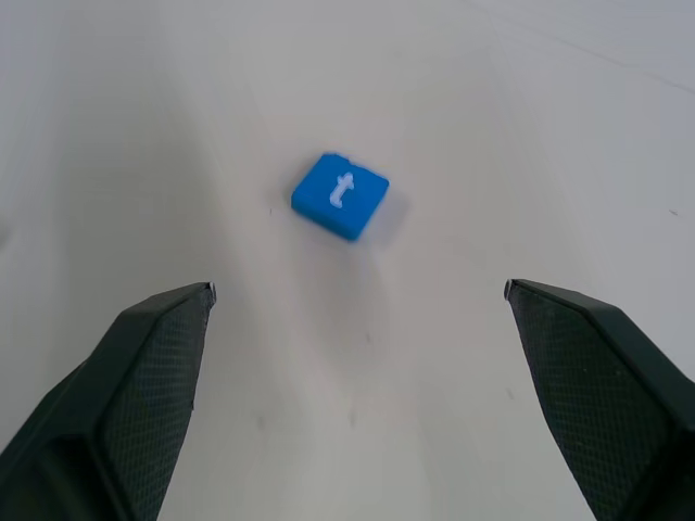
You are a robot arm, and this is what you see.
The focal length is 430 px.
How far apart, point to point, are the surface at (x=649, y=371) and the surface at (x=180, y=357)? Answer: Best guess: 0.079 meters.
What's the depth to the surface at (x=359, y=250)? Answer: 0.178 meters, roughly.
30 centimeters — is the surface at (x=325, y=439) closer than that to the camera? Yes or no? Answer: Yes
